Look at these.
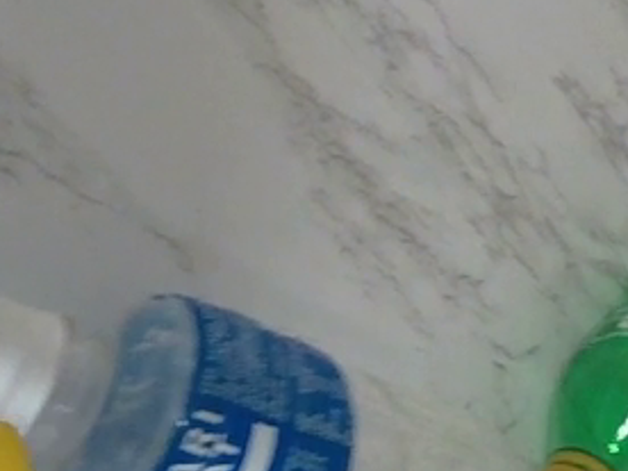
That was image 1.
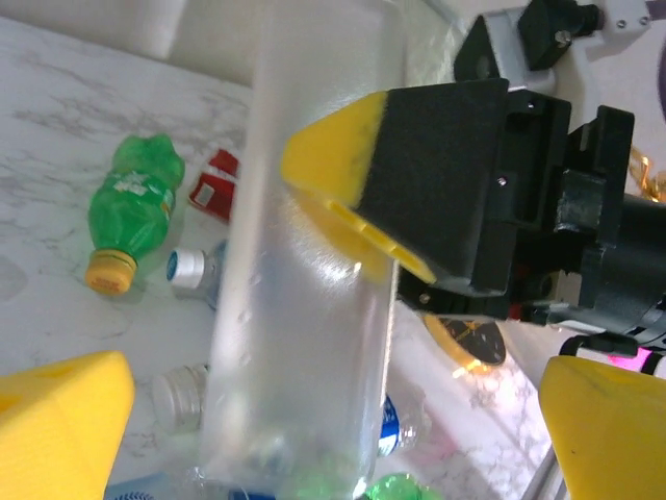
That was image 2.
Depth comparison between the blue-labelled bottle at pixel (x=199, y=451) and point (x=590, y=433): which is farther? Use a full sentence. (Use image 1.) Of the two, the blue-labelled bottle at pixel (x=199, y=451) and point (x=590, y=433), the farther is point (x=590, y=433).
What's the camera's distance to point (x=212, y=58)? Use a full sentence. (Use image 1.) Seen from the camera, point (x=212, y=58) lies at a depth of 29.8 centimetres.
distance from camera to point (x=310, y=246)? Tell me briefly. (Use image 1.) Point (x=310, y=246) has a depth from the camera of 30.3 centimetres.
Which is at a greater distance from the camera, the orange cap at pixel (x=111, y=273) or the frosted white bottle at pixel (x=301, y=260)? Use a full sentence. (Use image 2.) Seen from the camera, of the orange cap at pixel (x=111, y=273) and the frosted white bottle at pixel (x=301, y=260) the further one is the orange cap.
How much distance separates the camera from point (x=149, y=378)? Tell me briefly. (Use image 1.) The distance between the lens and point (x=149, y=378) is 20.2 centimetres.
